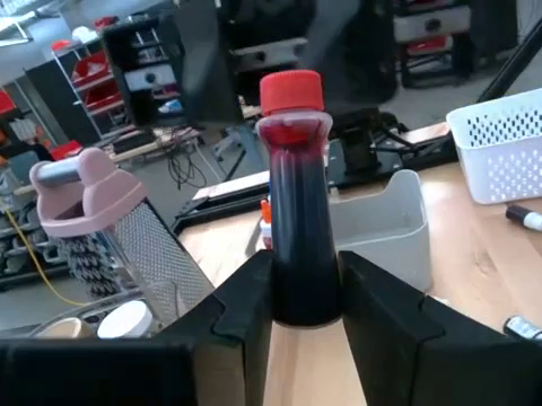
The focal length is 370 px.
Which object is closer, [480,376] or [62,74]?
[480,376]

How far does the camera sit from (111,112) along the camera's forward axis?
185.68 inches

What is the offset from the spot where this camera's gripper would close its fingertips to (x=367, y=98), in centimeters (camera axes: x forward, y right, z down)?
(5.7, 3.3, -6.7)

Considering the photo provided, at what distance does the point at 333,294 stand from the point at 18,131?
119.15 inches

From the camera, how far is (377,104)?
0.169m

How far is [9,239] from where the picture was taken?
9.011 ft

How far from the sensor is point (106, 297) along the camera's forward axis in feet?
1.300

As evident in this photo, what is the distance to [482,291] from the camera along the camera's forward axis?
1.122ft

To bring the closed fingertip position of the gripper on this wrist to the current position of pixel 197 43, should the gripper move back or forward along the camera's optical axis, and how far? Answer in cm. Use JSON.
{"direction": "forward", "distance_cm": 5.0}

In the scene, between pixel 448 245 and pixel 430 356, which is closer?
pixel 430 356

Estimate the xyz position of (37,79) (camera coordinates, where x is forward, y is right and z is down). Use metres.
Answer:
(4.602, -2.941, -1.558)

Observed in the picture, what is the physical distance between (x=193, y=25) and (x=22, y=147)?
2.741 metres

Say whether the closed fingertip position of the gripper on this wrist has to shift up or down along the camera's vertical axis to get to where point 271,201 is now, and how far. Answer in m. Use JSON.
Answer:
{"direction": "up", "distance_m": 0.020}

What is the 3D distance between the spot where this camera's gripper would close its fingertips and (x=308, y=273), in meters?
0.014

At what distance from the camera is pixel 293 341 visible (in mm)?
373

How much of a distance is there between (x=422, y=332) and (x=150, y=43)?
0.190 meters

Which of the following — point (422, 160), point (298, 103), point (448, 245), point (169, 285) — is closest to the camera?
point (298, 103)

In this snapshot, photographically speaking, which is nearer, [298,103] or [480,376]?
[480,376]

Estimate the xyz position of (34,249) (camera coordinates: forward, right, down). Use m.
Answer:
(2.642, -1.718, 0.341)

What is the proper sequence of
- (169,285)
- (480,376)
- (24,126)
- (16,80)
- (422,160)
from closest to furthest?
(480,376)
(169,285)
(422,160)
(24,126)
(16,80)

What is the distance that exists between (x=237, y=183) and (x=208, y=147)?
298.8cm

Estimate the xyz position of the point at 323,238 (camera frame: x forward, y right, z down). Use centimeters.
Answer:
(9.7, 1.4, 1.0)

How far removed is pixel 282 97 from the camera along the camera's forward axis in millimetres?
94

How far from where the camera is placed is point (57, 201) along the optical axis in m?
0.402

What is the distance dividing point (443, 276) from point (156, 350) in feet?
1.295

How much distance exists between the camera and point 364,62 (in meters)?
0.160

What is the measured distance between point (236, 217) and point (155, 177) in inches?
120.46
